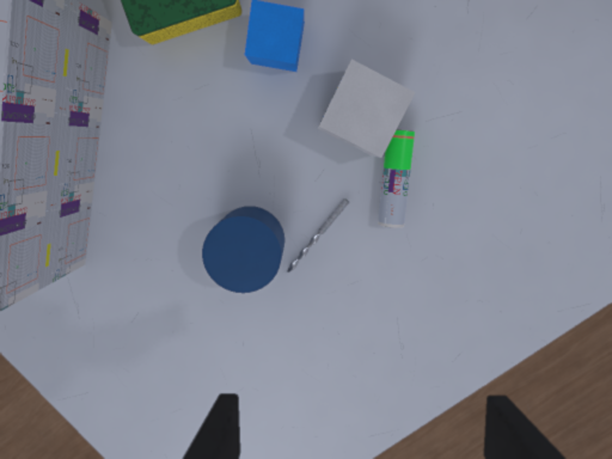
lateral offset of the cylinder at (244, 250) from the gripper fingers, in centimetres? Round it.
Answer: Left: 6 centimetres
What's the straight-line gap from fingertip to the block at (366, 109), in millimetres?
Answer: 191 millimetres
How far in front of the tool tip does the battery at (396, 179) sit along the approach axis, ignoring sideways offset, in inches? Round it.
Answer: 8 inches
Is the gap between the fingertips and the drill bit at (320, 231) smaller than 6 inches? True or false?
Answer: False
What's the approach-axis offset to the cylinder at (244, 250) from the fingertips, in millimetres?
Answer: 165 millimetres
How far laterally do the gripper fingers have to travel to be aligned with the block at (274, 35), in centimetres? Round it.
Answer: Left: 4 centimetres
